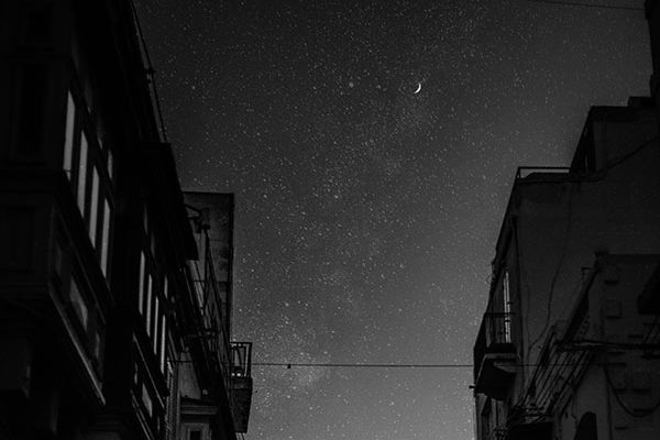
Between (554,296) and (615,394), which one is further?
(554,296)

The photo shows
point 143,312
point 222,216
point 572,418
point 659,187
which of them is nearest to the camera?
point 143,312

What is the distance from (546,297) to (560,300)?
1.50 ft

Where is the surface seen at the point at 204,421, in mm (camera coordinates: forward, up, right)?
(36094, -4573, -2853)

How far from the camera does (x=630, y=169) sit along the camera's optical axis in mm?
37594

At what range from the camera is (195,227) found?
4222cm

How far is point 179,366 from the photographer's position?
1288 inches

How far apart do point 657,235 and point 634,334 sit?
964cm

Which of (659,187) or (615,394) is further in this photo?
(659,187)

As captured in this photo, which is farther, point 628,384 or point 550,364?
point 550,364

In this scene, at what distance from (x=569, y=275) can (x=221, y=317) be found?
10.4 metres

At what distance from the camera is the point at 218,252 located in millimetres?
50219

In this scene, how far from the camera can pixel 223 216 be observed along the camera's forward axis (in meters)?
50.4

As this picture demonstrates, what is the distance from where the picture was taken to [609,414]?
2808 centimetres

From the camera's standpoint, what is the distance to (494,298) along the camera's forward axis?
145ft

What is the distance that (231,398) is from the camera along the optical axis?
4509 cm

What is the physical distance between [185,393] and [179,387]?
1.37 m

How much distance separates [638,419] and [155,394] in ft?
28.5

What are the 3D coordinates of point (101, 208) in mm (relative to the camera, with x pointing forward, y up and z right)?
(21297, 154, -3051)

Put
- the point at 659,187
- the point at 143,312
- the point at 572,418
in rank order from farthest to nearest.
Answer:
the point at 659,187, the point at 572,418, the point at 143,312

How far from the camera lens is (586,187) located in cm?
3812

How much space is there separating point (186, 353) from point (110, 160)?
11.8 m

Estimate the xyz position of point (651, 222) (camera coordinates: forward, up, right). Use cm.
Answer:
(3741, -6, 755)
